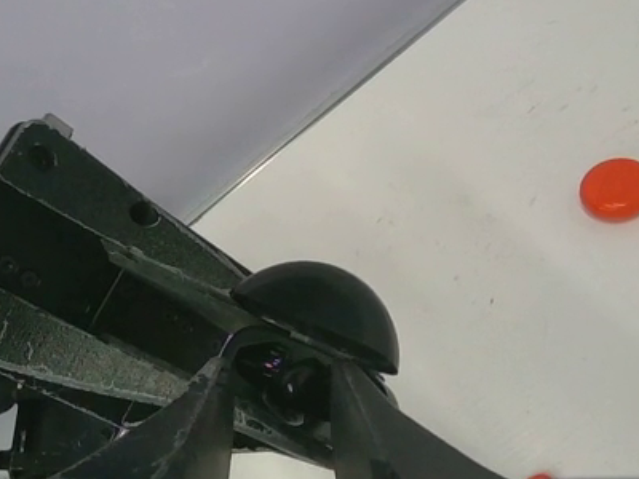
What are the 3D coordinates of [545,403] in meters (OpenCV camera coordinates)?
(0.150, 0.109, 0.412)

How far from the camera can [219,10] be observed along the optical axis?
25.28 inches

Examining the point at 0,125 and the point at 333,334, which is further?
the point at 0,125

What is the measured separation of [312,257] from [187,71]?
25.2 centimetres

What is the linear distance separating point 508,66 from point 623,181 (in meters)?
0.18

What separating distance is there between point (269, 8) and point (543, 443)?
49.9 cm

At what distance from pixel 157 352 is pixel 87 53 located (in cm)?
48.3

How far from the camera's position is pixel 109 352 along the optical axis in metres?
0.17

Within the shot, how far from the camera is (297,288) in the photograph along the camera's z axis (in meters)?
0.14

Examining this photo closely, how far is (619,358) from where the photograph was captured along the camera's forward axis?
40.8 cm

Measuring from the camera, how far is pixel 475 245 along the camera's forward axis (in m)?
0.50

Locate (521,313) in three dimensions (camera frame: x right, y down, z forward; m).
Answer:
(0.146, 0.054, 0.453)

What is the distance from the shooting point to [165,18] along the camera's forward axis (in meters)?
0.62

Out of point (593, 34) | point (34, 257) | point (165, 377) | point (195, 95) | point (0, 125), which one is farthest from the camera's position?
point (195, 95)

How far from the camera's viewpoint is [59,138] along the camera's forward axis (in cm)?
18.0

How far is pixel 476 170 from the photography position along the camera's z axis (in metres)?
0.54

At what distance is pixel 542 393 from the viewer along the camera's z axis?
41.6 centimetres

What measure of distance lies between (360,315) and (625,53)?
0.50 meters

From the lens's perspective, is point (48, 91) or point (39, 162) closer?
point (39, 162)

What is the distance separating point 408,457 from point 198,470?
0.102 feet

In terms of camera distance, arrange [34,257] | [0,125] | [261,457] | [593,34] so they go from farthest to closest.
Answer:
[0,125], [593,34], [261,457], [34,257]

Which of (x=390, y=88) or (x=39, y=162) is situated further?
(x=390, y=88)

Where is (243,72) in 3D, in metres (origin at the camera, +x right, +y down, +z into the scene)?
(-0.084, -0.181, 0.695)
